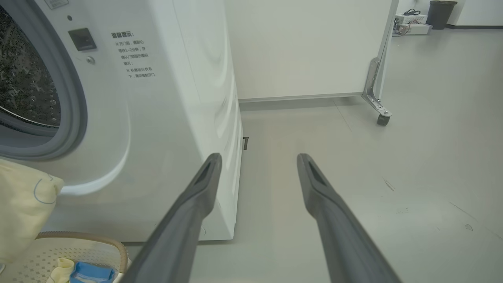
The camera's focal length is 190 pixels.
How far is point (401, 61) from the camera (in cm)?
144.9
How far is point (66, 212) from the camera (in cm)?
39.3
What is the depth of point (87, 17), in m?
0.19
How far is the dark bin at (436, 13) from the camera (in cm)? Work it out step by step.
Physical span ≈ 23.8 cm
Edge pixels: (428, 12), (449, 16)
Apparent span = √((449 - 428)² + (16 - 12)²) = 21 px
Depth = focal length · physical span / apparent span = 190 · 23.8 / 21 = 215.3 cm
